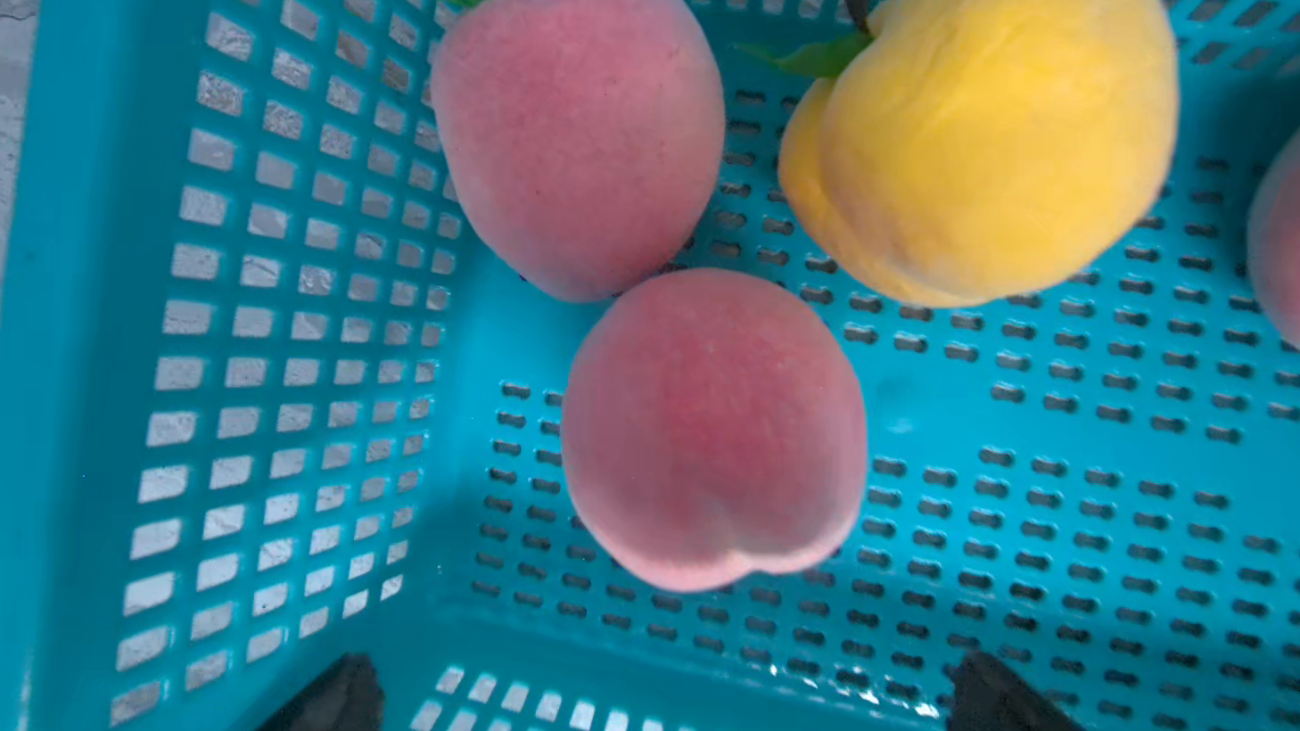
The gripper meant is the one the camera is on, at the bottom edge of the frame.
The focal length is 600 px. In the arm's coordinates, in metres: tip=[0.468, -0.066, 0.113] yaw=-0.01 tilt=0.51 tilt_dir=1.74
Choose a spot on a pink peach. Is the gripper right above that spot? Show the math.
Pink peach: pixel (711, 430)
Spot straight below the gripper: (684, 607)
Offset right in the image ≈ 0.007 m
Offset up in the image ≈ 0.037 m
Image right, in the arm's axes = (cos(yaw), sin(yaw)) = (cos(-0.01), sin(-0.01)) = (1.000, -0.010)
Image up, in the arm's axes = (-sin(yaw), cos(yaw)) = (0.010, 1.000)
Move = offset right × image right + offset up × image up = 0.007 × (1.000, -0.010) + 0.037 × (0.010, 1.000) = (0.007, 0.037) m
Goal = tip + move = (0.468, -0.066) + (0.007, 0.037) = (0.475, -0.029) m
Length of the move = √(0.007² + 0.037²) = 0.038 m
Lined up (within 0.02 m)? 0.038 ≥ 0.02, so no
